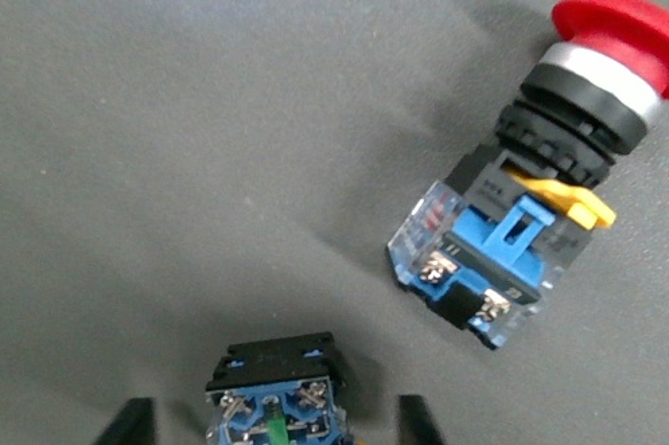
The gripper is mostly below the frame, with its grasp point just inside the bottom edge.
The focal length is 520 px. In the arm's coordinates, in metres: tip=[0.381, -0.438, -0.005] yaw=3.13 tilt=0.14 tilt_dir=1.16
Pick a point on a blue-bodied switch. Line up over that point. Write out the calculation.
Blue-bodied switch: pixel (277, 425)
Where the gripper would land: (278, 439)
Gap right in the image ~ 0.003 m
Gap up in the image ~ 0.020 m
Image right, in the arm's axes = (cos(yaw), sin(yaw)) = (cos(3.13), sin(3.13)) = (-1.000, 0.012)
Image up, in the arm's axes = (-sin(yaw), cos(yaw)) = (-0.012, -1.000)
Move = gap right * image right + gap up * image up = 0.003 * (-1.000, 0.012) + 0.020 * (-0.012, -1.000) = (-0.003, -0.020) m
Goal = tip + move = (0.381, -0.438) + (-0.003, -0.020) = (0.378, -0.458) m
Distance to move = sqrt((-0.003)**2 + (-0.020)**2) = 0.02022 m
Lined up before moving (within 0.02 m)? 0.02022 >= 0.02, so no
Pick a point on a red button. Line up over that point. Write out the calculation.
Red button: pixel (548, 168)
Where the gripper would land: (278, 439)
Gap right in the image ~ 0.066 m
Gap up in the image ~ 0.086 m
Image right, in the arm's axes = (cos(yaw), sin(yaw)) = (cos(3.13), sin(3.13)) = (-1.000, 0.012)
Image up, in the arm's axes = (-sin(yaw), cos(yaw)) = (-0.012, -1.000)
Move = gap right * image right + gap up * image up = 0.066 * (-1.000, 0.012) + 0.086 * (-0.012, -1.000) = (-0.067, -0.085) m
Goal = tip + move = (0.381, -0.438) + (-0.067, -0.085) = (0.314, -0.523) m
Distance to move = sqrt((-0.067)**2 + (-0.085)**2) = 0.108 m
Lined up before moving (within 0.02 m)? 0.108 >= 0.02, so no
